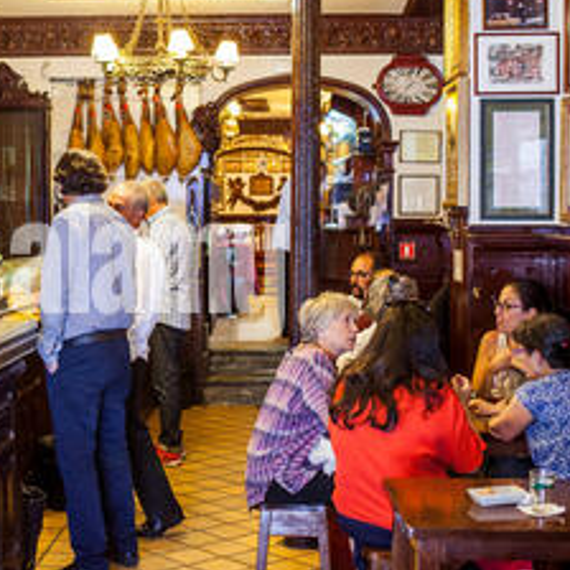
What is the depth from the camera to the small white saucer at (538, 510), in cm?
269.9
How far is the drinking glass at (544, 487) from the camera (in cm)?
281.2
